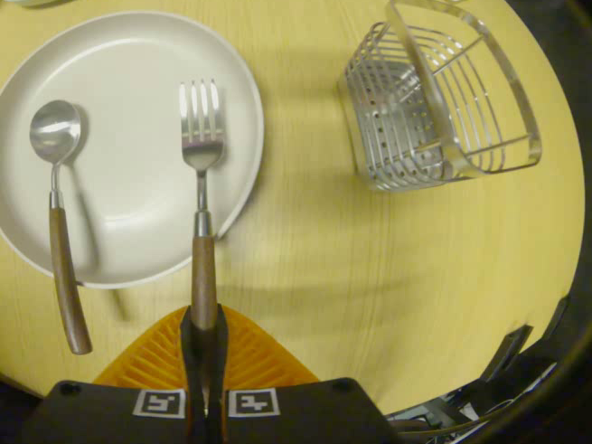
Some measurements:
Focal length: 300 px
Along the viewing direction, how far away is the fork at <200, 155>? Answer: 16.0 centimeters.
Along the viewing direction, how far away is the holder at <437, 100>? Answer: 10.3 centimeters.
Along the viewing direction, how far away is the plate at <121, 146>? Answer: 16.9 centimeters.
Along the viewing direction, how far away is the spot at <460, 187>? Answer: 22.3 centimeters.
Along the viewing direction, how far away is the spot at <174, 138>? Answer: 17.6 centimeters.
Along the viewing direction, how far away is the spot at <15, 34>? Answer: 14.2 centimeters.
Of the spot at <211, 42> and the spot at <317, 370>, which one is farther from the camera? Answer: The spot at <317, 370>.
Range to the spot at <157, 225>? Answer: 17.2 centimeters.
